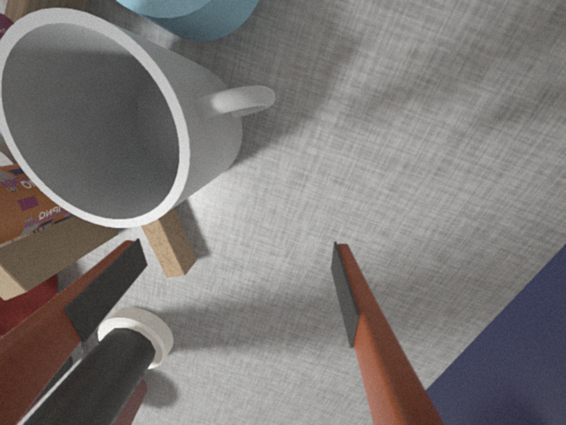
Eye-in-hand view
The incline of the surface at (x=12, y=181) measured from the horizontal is 90°.
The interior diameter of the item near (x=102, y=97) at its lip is 0.09 metres.
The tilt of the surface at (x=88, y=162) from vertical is 0°.
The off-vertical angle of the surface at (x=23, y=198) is 0°.
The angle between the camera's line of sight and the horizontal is 67°.
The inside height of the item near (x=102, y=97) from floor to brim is 0.10 metres.
